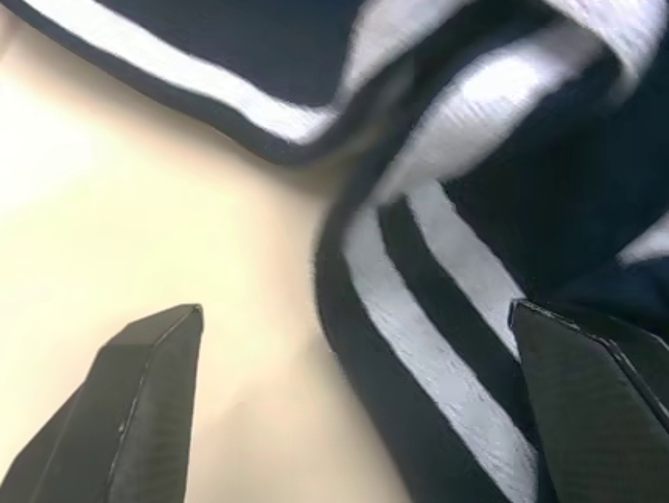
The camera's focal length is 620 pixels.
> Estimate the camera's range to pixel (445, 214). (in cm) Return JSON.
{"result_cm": 12.0}
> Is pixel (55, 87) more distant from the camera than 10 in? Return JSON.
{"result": false}
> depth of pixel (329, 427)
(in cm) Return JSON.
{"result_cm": 11.8}
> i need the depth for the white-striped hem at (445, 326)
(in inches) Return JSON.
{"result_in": 4.5}
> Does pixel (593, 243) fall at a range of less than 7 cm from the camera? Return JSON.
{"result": false}
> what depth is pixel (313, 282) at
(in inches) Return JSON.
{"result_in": 4.9}
